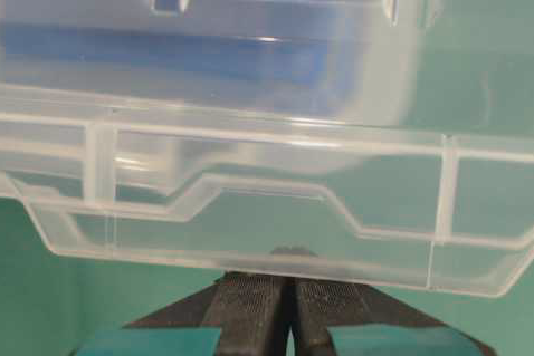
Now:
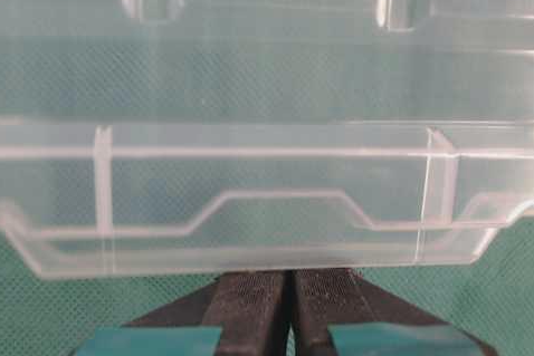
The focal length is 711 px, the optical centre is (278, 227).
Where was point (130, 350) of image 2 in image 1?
on the gripper
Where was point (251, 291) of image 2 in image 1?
on the gripper
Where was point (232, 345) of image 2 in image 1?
on the gripper
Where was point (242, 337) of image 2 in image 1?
on the gripper
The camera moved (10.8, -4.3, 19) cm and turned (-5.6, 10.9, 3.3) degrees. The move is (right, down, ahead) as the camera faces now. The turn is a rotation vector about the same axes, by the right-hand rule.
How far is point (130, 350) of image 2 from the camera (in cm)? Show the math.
Same point in image 1: it moves with the camera, so can't triangulate
Depth ≈ 8.2 cm
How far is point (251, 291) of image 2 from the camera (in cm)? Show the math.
Same point in image 1: it moves with the camera, so can't triangulate
Depth ≈ 11.2 cm
